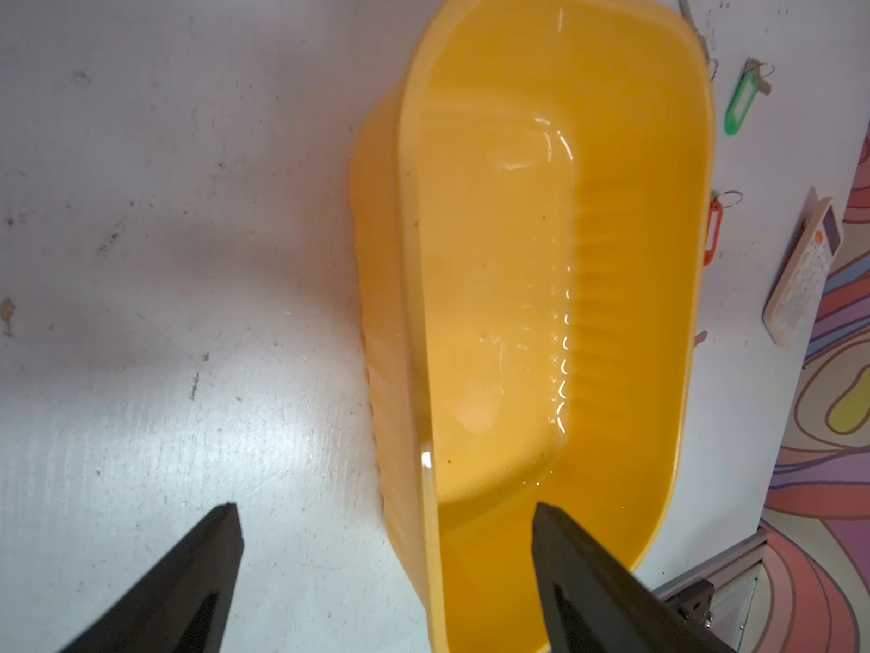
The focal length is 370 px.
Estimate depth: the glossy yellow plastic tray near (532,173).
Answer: About 19.4 cm.
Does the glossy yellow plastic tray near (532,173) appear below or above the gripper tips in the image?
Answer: Above.
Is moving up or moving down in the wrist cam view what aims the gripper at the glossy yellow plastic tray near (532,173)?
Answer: Up.
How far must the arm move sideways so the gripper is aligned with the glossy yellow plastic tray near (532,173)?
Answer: 7.9 cm to the right.
